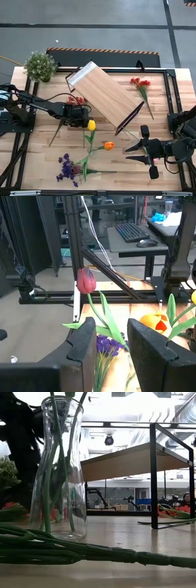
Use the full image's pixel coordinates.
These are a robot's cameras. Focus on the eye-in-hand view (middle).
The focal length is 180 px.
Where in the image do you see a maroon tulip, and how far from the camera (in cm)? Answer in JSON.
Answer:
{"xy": [85, 280], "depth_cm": 29.9}

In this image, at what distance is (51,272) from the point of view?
9.506 ft

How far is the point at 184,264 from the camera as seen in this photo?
59.2 centimetres

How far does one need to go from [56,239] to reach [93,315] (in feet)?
7.87

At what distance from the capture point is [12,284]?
26.78 inches

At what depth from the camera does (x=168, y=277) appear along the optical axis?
0.64 meters

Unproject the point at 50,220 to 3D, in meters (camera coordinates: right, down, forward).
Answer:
(-0.697, -1.078, 2.554)

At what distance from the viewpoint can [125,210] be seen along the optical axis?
295.1 cm

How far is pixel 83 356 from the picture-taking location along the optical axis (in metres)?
0.06

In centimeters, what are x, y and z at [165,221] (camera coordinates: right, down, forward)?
(44.9, -47.8, 115.7)

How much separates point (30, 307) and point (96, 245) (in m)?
1.79

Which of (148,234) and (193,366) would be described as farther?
(148,234)

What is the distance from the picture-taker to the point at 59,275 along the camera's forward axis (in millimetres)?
2779

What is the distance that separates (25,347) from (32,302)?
1049mm

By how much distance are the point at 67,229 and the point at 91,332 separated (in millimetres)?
548

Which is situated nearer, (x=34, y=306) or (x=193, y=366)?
(x=193, y=366)

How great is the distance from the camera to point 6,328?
183.7 centimetres

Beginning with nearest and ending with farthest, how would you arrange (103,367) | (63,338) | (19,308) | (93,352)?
(93,352) < (103,367) < (63,338) < (19,308)
